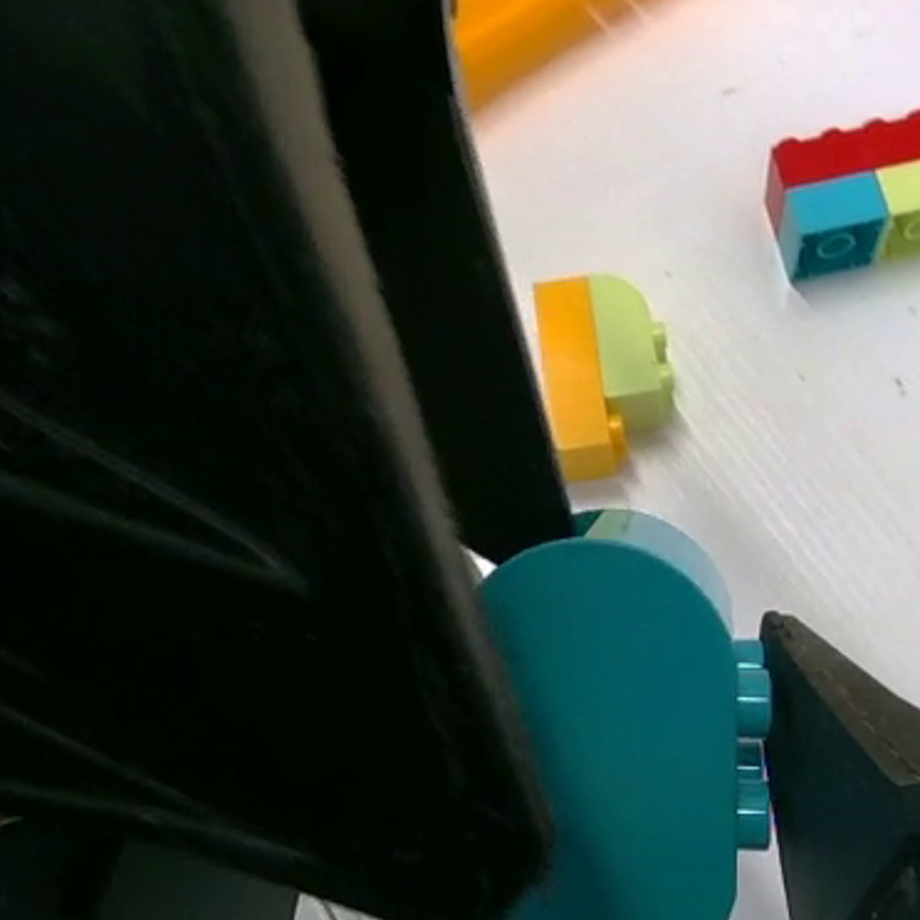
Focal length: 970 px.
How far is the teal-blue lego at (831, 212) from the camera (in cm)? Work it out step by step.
True size: about 3.3 cm
Edge pixels: (824, 180), (843, 268)
Size in the image = sqrt((843 - 824)^2 + (268 - 180)^2) = 90 px
Distance = focal length * true size / size in the image = 970 * 3.3 / 90 = 35.6 cm
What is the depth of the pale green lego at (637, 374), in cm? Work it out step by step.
True size: about 5.1 cm
Edge pixels: (624, 281), (645, 428)
Size in the image = sqrt((645 - 624)^2 + (428 - 281)^2) = 148 px
Distance = focal length * true size / size in the image = 970 * 5.1 / 148 = 33.4 cm
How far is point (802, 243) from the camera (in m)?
0.338
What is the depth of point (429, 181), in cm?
12.9
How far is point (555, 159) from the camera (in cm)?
38.9
